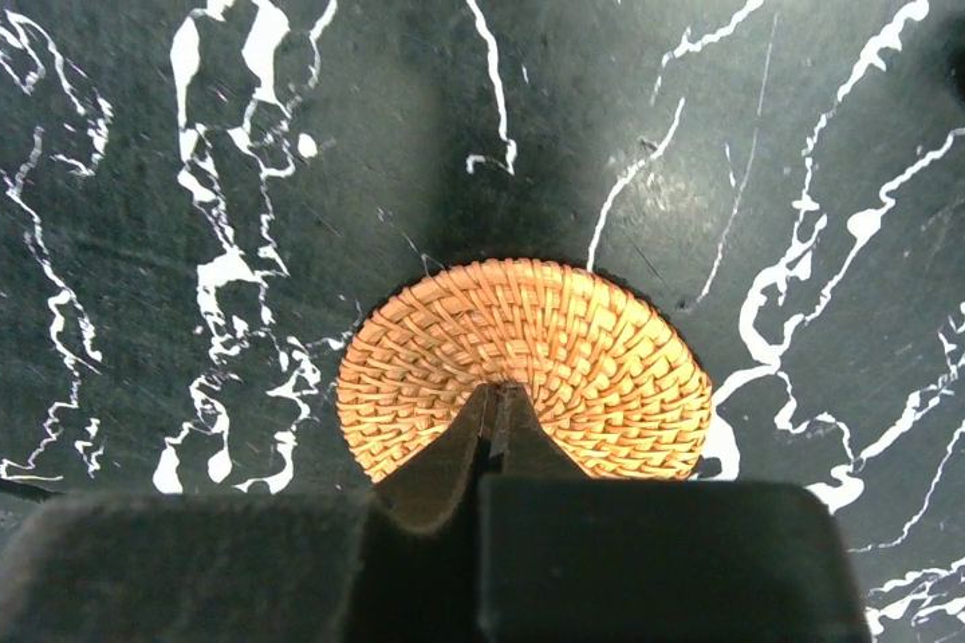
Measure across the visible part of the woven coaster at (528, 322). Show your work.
Real span ≈ 9.2 cm
Edge pixels: (339, 372), (698, 367)
Span in the image = sqrt((698 - 339)^2 + (372 - 367)^2) = 359 px
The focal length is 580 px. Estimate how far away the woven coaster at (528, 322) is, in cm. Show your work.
Depth = focal length * real span / span in the image = 580 * 9.2 / 359 = 14.9 cm
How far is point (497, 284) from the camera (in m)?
0.136
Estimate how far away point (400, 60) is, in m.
0.112
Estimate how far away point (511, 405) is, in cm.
12.5
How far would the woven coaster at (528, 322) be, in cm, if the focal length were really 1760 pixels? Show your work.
Depth = focal length * real span / span in the image = 1760 * 9.2 / 359 = 45.1 cm
